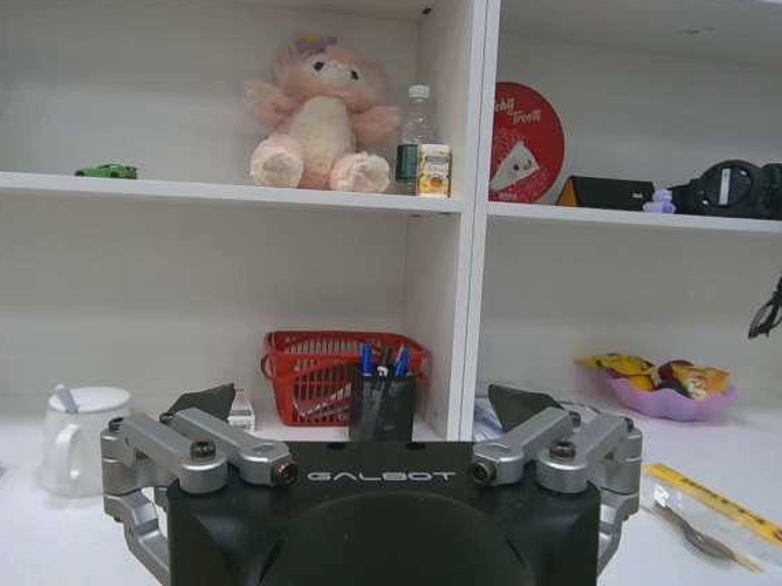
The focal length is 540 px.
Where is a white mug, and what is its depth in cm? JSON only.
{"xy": [73, 456], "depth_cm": 55.4}
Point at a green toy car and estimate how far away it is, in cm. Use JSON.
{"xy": [113, 170], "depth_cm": 71.1}
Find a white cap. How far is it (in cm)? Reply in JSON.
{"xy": [417, 89], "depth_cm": 83.1}
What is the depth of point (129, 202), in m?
0.881
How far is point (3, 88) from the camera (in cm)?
84.2
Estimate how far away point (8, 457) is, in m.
0.649
